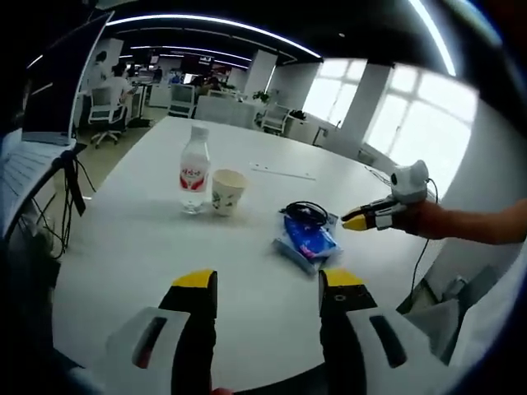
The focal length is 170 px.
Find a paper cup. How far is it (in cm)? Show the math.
Position in the image: (224, 203)
Endpoints: (228, 215), (230, 170)
Size in pixels = √((230 − 228)² + (215 − 170)²) = 45 px
Real size ≈ 9.3 cm
Distance = focal length × real size ÷ size in pixels = 170 × 9.3 ÷ 45 = 35.1 cm
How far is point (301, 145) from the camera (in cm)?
119.3
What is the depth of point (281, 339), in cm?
18.3
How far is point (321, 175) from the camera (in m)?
0.783
